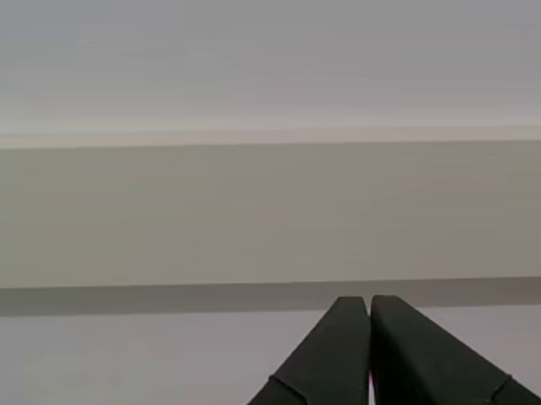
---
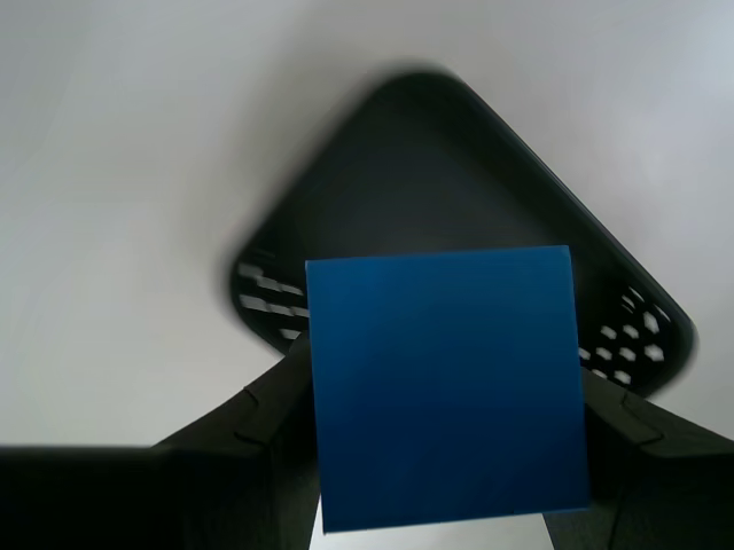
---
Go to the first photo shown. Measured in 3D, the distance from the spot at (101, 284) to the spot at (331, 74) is 22.8 cm.
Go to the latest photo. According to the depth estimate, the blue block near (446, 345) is 6.9 cm from the camera.
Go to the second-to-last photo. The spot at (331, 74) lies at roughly 45.4 cm from the camera.
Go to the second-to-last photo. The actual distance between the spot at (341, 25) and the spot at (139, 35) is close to 13.8 cm.
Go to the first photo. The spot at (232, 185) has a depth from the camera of 46.4 cm.
